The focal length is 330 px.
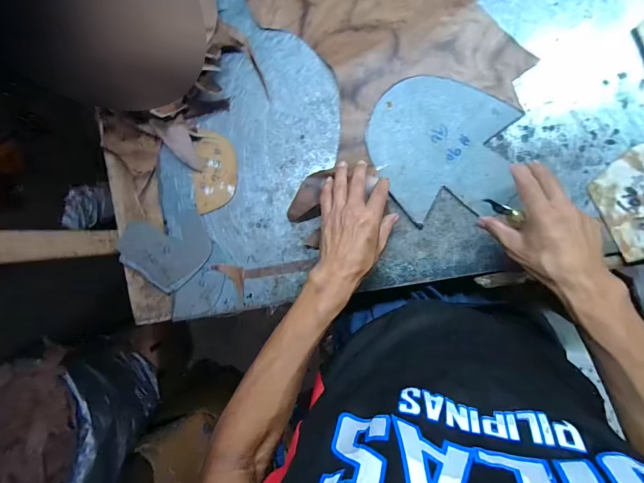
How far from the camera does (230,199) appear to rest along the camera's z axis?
1.685ft

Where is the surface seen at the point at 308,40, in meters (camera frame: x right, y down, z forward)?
(-0.021, -0.308, 0.499)

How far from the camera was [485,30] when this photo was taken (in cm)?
45.7

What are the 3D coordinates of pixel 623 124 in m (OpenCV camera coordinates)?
(0.405, -0.158, 0.437)

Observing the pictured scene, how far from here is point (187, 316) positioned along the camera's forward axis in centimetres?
51.6

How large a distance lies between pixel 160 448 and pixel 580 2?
1.560 metres

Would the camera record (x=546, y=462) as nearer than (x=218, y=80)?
Yes

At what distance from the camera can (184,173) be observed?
0.516m

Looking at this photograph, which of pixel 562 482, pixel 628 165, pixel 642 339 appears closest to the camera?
pixel 562 482

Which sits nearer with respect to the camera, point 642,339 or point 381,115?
point 642,339

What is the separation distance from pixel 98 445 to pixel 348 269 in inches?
41.65

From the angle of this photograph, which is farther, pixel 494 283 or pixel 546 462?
pixel 494 283

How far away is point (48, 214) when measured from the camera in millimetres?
1153

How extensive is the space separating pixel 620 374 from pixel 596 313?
0.057m

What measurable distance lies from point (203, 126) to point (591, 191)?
1.860 feet

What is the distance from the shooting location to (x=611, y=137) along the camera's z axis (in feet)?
1.442

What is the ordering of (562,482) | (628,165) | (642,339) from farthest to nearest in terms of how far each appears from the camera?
(628,165) → (642,339) → (562,482)

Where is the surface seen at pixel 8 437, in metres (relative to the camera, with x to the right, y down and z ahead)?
(-0.939, 0.588, 0.975)

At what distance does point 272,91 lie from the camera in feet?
1.650

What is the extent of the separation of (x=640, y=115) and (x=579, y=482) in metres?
0.475

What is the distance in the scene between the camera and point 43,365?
94.3cm

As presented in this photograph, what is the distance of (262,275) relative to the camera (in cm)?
50.5

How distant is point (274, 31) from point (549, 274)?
50.2cm
